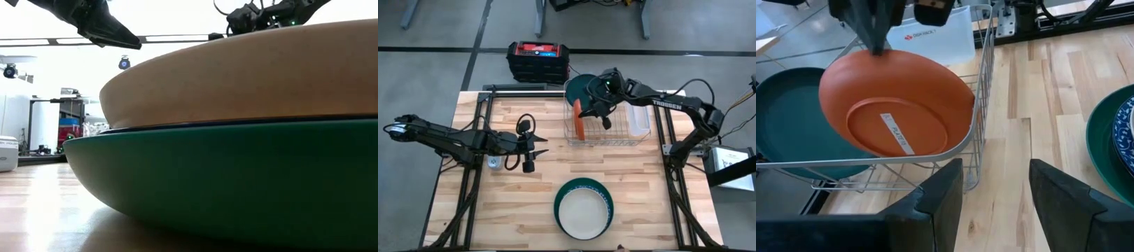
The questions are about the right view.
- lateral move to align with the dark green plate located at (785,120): left 0.295 m
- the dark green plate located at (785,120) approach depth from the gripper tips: 0.221 m
